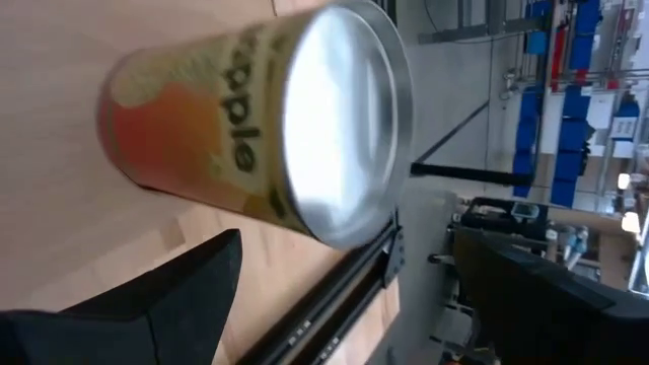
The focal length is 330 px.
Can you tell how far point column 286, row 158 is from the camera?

7.8 centimetres from the camera.

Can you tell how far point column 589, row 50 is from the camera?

399.2 centimetres from the camera.

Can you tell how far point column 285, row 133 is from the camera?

7.6 centimetres from the camera.

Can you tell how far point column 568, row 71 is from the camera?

420.8 centimetres from the camera.

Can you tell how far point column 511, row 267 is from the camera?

8.0 centimetres from the camera.

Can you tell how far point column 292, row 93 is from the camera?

7.6 centimetres from the camera.

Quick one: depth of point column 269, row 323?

Estimated at 29.0 centimetres.

